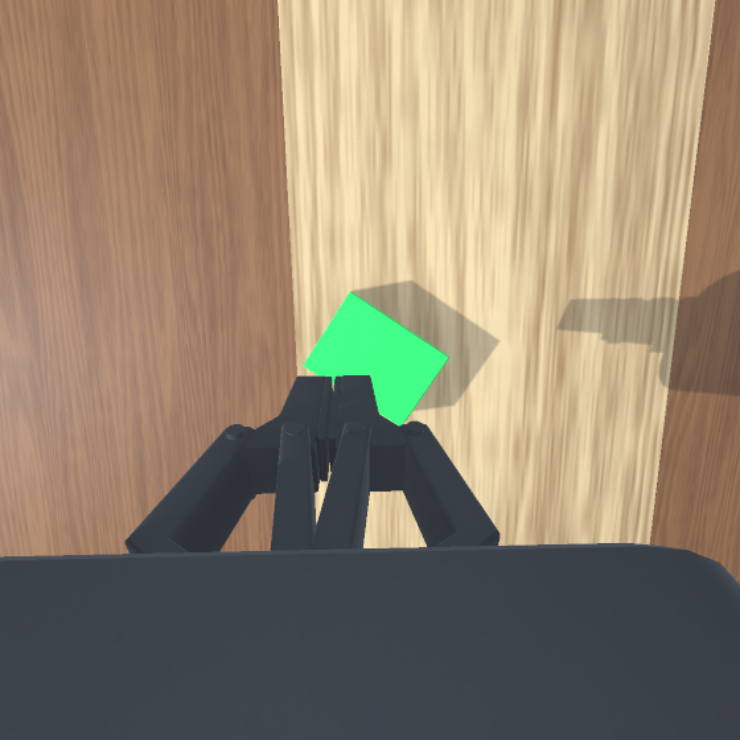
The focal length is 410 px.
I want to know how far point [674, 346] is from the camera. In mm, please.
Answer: 240
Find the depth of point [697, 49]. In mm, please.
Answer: 211
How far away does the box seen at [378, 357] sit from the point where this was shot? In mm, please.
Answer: 207
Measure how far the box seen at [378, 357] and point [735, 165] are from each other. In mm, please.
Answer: 221
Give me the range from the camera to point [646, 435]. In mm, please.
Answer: 249
